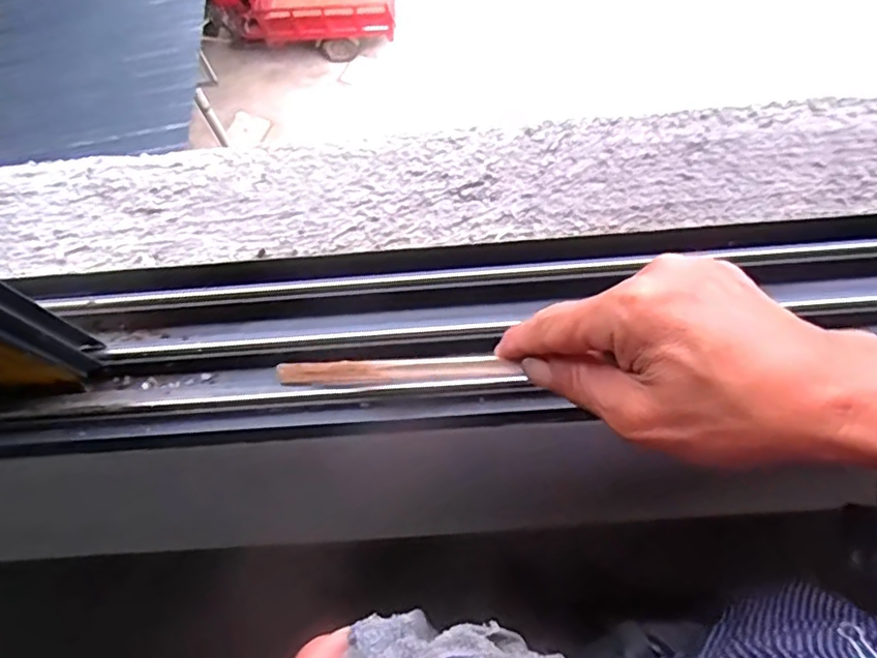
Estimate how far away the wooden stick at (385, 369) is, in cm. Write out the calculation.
Opposite edges: (277, 376), (521, 366)
Actual size ≈ 13.1 cm
Size in the image = sqrt((521 - 277)^2 + (376 - 366)^2) = 244 px
Focal length ≈ 670 px
Depth = focal length * actual size / size in the image = 670 * 13.1 / 244 = 36.0 cm
